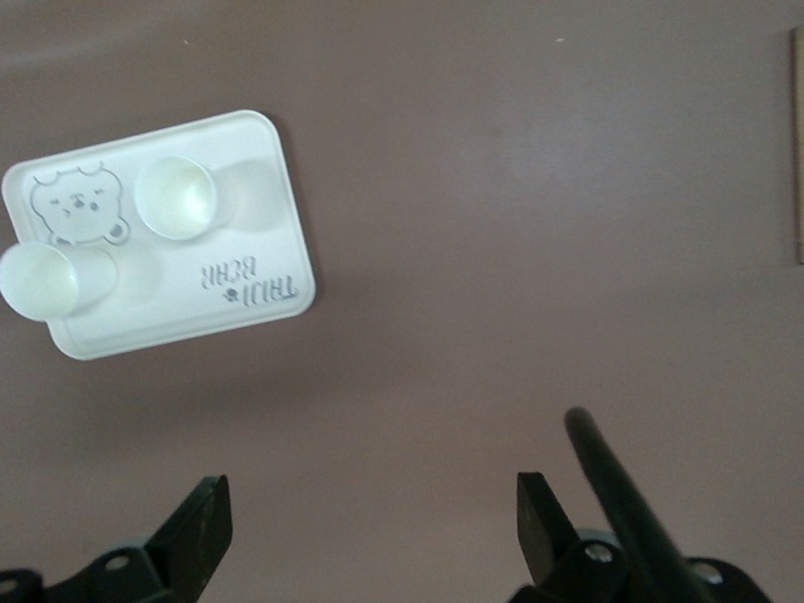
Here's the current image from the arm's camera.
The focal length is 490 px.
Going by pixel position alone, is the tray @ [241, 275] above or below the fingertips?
above

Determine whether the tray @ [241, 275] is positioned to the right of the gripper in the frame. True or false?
false

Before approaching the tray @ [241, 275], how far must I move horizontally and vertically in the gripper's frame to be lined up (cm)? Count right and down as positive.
-16.6, -4.7

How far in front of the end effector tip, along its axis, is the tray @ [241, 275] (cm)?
38.3

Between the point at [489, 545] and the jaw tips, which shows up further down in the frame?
the point at [489, 545]

